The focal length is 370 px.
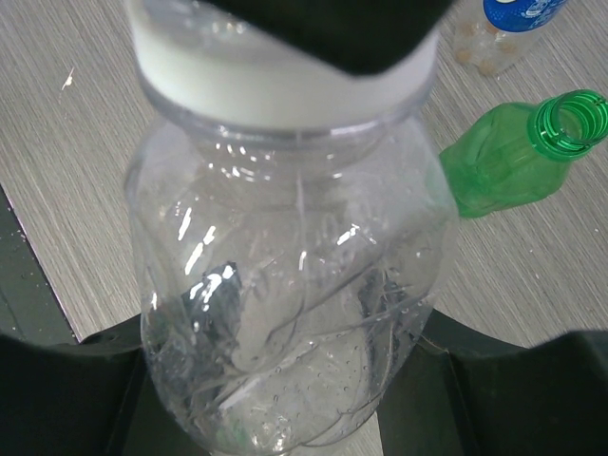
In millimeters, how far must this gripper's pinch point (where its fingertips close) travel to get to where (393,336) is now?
62

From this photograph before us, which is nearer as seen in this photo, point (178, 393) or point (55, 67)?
point (178, 393)

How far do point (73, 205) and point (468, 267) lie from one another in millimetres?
352

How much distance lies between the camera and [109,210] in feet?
1.083

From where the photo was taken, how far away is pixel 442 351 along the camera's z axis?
0.207 ft

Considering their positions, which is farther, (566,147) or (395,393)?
(566,147)

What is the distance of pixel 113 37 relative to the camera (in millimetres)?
343

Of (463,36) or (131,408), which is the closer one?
(131,408)

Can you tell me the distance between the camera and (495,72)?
324 mm

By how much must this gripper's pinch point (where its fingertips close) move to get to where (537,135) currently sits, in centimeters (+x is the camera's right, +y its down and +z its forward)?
(11.3, -6.2, 2.6)

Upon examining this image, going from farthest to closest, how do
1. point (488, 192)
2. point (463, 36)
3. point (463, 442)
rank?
point (463, 36), point (488, 192), point (463, 442)

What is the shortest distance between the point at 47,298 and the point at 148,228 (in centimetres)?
10.8

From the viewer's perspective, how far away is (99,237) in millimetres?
329

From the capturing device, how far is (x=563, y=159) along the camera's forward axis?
0.174 metres

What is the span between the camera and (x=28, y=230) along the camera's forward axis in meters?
0.332

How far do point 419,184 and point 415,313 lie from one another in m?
0.254

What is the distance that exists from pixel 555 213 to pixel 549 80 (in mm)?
118

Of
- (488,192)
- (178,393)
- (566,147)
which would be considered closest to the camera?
(178,393)

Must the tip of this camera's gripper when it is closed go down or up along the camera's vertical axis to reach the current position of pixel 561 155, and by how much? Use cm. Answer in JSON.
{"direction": "up", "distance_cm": 5.2}

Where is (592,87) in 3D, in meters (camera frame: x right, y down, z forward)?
(0.250, -0.122, 0.321)

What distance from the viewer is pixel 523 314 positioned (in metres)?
0.309

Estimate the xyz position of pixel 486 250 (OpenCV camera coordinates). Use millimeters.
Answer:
(154, 19, 314)

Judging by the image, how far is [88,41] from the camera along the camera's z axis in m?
0.344

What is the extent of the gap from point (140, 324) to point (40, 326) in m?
0.315

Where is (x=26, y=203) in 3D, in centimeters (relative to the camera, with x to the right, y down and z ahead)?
(-25.4, -2.2, 33.4)

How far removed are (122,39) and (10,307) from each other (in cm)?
26.2

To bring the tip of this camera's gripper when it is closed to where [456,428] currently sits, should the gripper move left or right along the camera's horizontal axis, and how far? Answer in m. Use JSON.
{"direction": "right", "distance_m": 0.028}
